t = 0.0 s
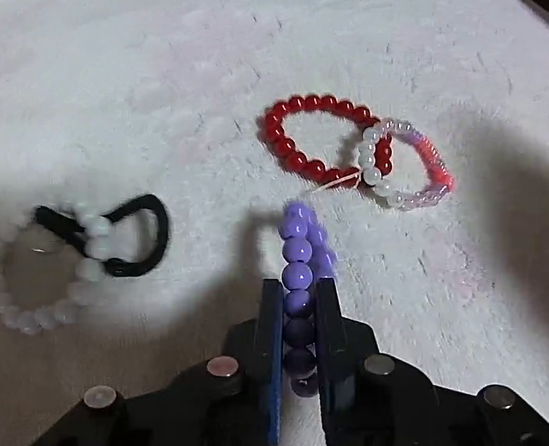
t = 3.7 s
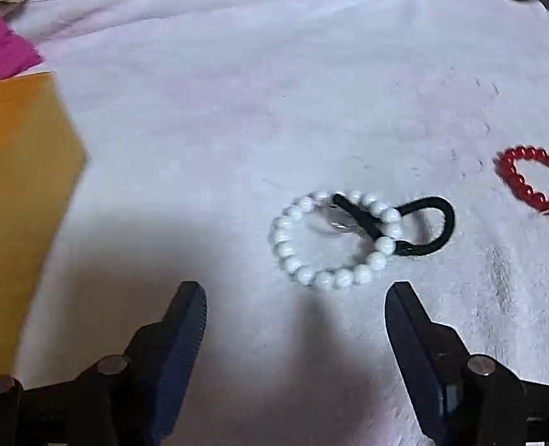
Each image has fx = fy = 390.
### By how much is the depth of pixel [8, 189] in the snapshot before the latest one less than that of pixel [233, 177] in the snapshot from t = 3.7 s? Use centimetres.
6.9 centimetres

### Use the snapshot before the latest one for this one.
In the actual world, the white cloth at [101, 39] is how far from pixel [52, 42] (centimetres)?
3.6 centimetres

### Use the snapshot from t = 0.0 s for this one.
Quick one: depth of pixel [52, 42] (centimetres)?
20.7 centimetres

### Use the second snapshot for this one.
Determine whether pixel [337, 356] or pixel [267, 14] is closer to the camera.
Pixel [337, 356]

